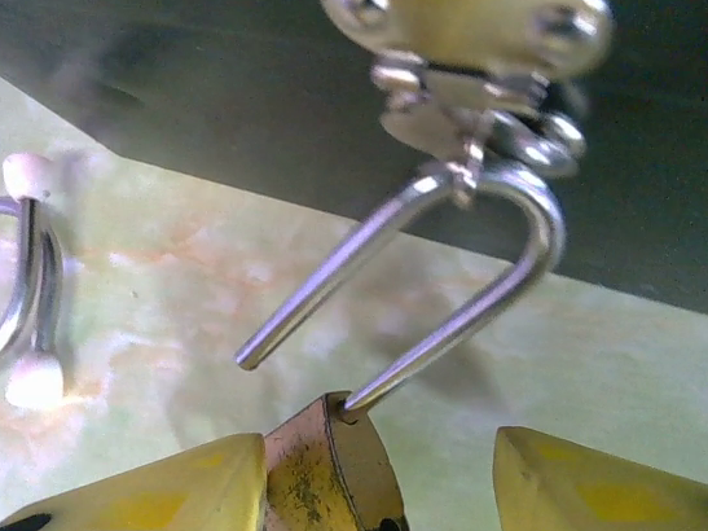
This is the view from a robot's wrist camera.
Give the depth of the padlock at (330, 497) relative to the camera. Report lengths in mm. Roughly 84 mm.
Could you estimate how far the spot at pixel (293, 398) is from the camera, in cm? Looks like 11.5 cm.
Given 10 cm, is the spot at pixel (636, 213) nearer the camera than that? Yes
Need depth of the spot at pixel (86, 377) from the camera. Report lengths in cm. About 13.2 cm.
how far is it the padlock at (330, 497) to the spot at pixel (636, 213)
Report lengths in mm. About 65 mm, straight-line.
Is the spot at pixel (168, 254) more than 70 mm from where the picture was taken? Yes
